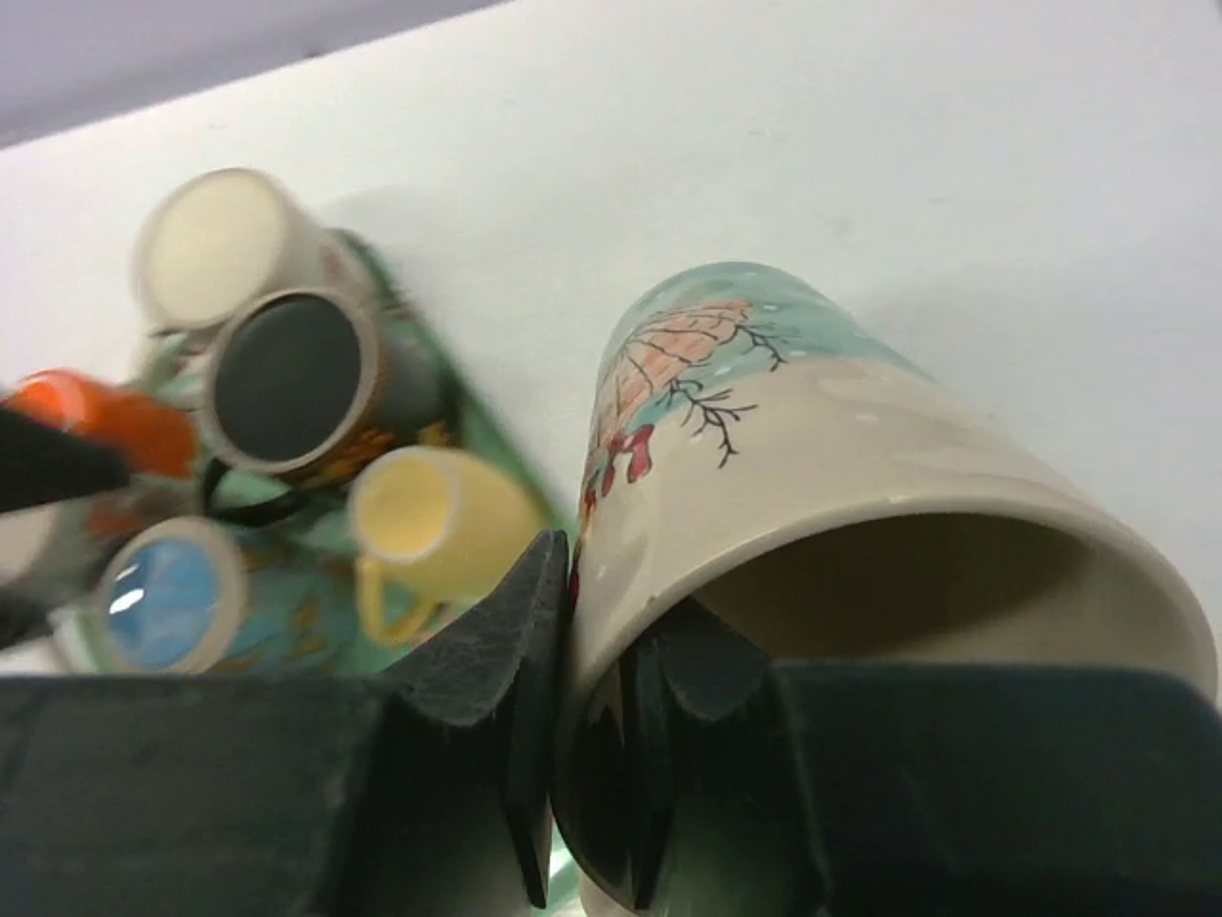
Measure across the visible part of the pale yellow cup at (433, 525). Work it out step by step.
Physical span ~ 9.0 cm
Edge pixels: (356, 569), (514, 480)
Span in pixels = sqrt((514 - 356)**2 + (569 - 480)**2) = 181 px
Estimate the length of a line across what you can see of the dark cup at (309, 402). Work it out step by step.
Physical span ~ 10.2 cm
Edge pixels: (264, 300), (345, 484)
Span in pixels = sqrt((345 - 264)**2 + (484 - 300)**2) = 201 px
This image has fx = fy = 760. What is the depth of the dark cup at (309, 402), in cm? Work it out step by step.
Depth = focal length * physical span / span in pixels = 760 * 10.2 / 201 = 38.6 cm
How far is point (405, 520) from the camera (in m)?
0.344
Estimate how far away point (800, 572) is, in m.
0.185
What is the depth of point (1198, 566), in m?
0.361
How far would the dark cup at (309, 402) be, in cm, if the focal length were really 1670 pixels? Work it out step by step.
Depth = focal length * physical span / span in pixels = 1670 * 10.2 / 201 = 84.7 cm
